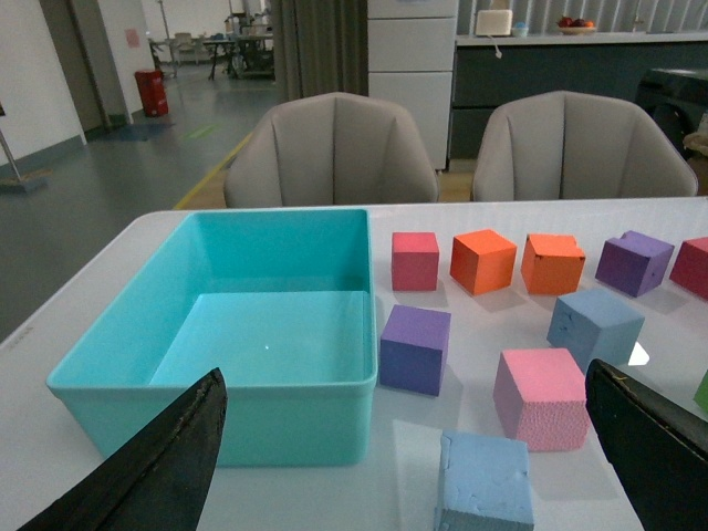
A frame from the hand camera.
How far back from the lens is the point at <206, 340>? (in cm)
Around 52.1 centimetres.
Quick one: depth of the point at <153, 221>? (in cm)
Around 84.1 centimetres.
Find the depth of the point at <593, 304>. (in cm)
45.0 centimetres from the camera.
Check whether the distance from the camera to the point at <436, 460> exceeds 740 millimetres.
No
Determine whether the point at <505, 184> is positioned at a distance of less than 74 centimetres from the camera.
No
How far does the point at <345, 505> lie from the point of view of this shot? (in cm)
Roughly 34.0 centimetres from the viewpoint.
